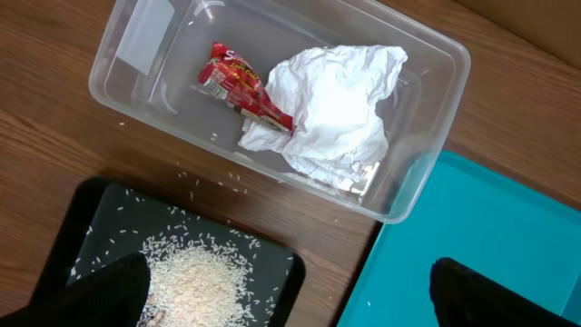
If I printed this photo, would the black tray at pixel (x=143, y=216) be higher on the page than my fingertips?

yes

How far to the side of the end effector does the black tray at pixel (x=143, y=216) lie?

181 mm to the left

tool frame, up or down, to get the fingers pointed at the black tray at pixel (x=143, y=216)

down

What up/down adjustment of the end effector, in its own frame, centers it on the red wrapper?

11 mm up

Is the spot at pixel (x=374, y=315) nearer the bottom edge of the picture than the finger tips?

yes

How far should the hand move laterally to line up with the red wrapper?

74 mm to the left

